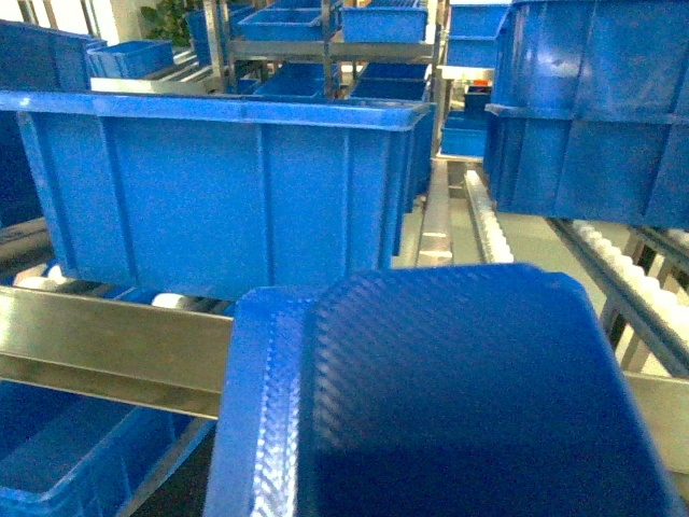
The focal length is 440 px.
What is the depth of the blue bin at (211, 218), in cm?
37.1
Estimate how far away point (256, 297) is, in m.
0.080
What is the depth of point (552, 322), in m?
0.069
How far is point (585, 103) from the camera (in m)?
0.633
